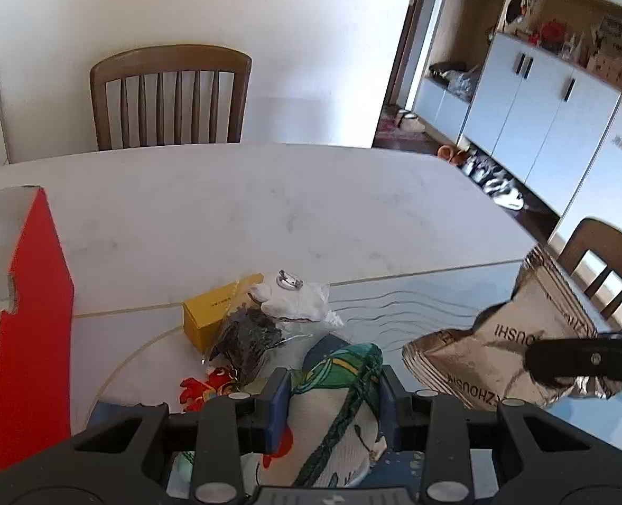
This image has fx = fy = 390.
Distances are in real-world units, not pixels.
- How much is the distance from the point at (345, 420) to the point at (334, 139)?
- 139 centimetres
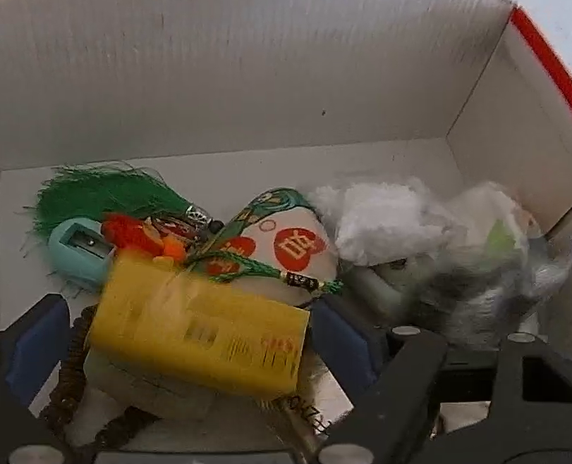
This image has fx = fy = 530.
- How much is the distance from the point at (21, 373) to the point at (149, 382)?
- 9 centimetres
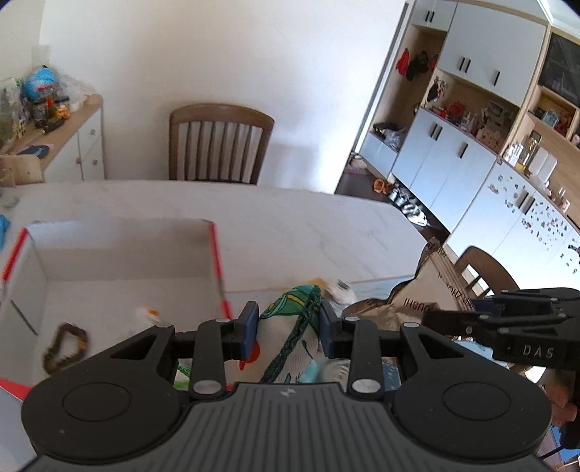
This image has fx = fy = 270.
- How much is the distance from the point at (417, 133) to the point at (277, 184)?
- 177 centimetres
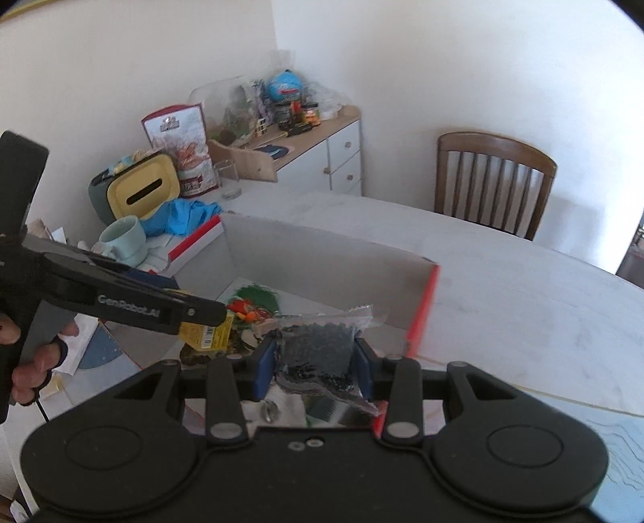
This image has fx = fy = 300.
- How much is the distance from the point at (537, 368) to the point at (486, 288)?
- 14 centimetres
